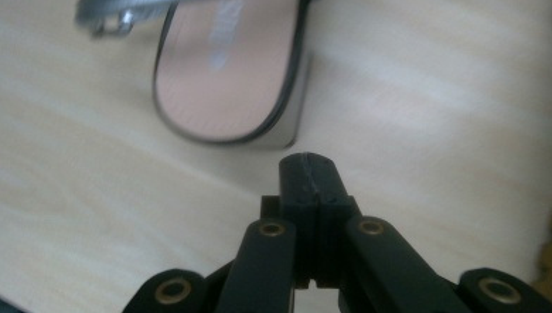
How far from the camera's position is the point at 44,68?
0.581 ft

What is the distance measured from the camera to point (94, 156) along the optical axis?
17.2cm

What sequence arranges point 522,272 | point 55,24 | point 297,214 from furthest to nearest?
point 55,24, point 522,272, point 297,214

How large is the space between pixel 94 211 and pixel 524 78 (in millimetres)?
232

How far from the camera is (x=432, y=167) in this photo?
151 millimetres

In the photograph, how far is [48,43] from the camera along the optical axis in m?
0.177

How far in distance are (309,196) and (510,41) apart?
0.458 ft

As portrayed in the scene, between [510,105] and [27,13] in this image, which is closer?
[510,105]

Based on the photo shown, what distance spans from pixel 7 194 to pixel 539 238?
28.3 cm

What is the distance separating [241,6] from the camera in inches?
4.47

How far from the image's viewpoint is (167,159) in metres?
0.167

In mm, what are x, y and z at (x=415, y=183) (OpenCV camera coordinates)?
(69, 13, 151)

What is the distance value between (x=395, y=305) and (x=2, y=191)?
221 mm

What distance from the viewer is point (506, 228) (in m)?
0.146

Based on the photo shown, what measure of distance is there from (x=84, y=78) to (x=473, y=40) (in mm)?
208

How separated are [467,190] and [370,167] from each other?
0.156 feet

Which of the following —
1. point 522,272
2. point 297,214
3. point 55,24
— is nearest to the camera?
point 297,214

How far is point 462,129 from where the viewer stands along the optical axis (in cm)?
14.9

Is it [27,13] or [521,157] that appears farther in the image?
[27,13]

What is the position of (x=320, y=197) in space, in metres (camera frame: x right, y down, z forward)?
(0.012, 0.011, 0.081)

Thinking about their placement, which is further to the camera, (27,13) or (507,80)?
(27,13)

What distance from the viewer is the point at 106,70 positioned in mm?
172

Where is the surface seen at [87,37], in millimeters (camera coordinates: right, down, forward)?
(-108, -68, 174)
